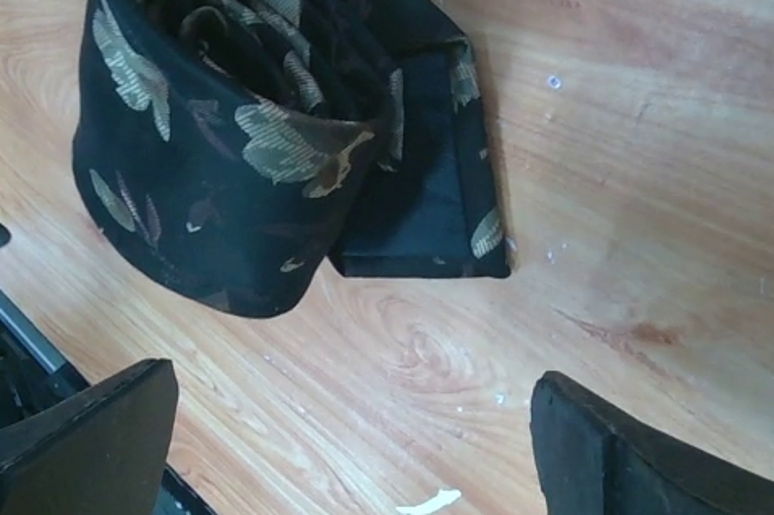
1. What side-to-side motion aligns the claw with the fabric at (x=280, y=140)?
1.4 cm left
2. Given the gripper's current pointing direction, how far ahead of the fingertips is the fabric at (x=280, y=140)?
3.4 cm
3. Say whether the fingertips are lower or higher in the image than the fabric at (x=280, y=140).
lower
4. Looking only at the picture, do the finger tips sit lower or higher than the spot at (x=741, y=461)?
higher
